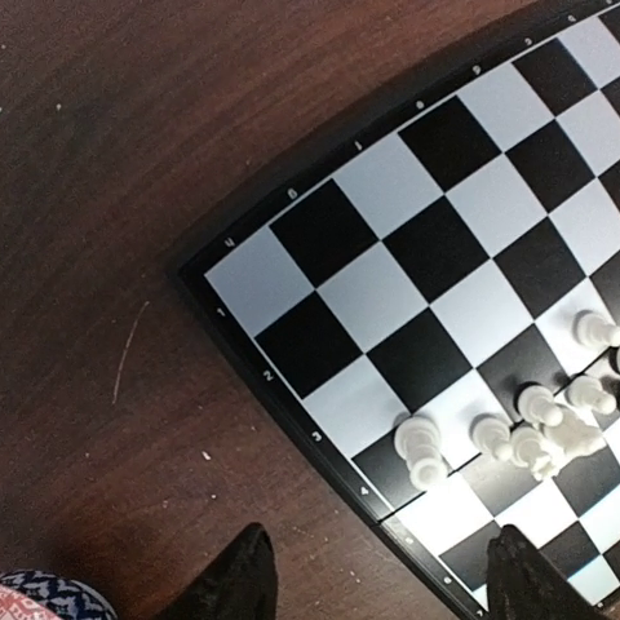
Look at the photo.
### what depth is the white pawn at (585, 393) at
I need it in inches.
It's about 6.5 in away.

### Left or right of the gripper: the white pawn at (585, 393)?
The white pawn at (585, 393)? right.

### From what the wrist cam shows, up or down to be dead-on the chessboard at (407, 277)?
Move up in the image.

